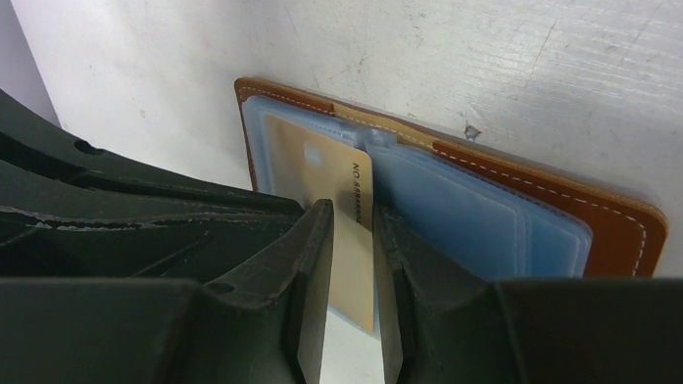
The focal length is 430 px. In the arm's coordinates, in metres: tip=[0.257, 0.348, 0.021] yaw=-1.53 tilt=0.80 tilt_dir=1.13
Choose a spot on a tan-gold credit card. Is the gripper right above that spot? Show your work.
Tan-gold credit card: at (322, 169)
Spot straight below the gripper: (356, 206)
Gap right in the image: about -0.018 m
Gap up in the image: about 0.008 m
Image right, in the arm's axes = (cos(yaw), sin(yaw)) = (cos(-1.53), sin(-1.53)) = (0.041, -0.999)
Image up, in the arm's axes = (-sin(yaw), cos(yaw)) = (0.999, 0.041)
Move = gap right * image right + gap up * image up = -0.018 * (0.041, -0.999) + 0.008 * (0.999, 0.041) = (0.007, 0.018) m
New position = tip + move = (0.257, 0.348) + (0.007, 0.018) = (0.264, 0.366) m
Length of the move = sqrt(0.007^2 + 0.018^2) = 0.019 m
Lined up (within 0.02 m)? 0.019 < 0.02, so yes
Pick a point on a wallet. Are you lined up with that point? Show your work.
Wallet: at (521, 221)
Spot straight below the gripper: (356, 206)
Gap right in the image: about 0.056 m
Gap up in the image: about 0.023 m (measured in the arm's xy plane; from this camera angle, the point appears below the landing spot)
Image right, in the arm's axes = (cos(yaw), sin(yaw)) = (cos(-1.53), sin(-1.53)) = (0.041, -0.999)
Image up, in the arm's axes = (-sin(yaw), cos(yaw)) = (0.999, 0.041)
Move = gap right * image right + gap up * image up = 0.056 * (0.041, -0.999) + 0.023 * (0.999, 0.041) = (0.025, -0.055) m
New position = tip + move = (0.257, 0.348) + (0.025, -0.055) = (0.282, 0.293) m
Length of the move = sqrt(0.025^2 + (-0.055)^2) = 0.060 m
Lined up (within 0.02 m)? 0.060 >= 0.02, so no
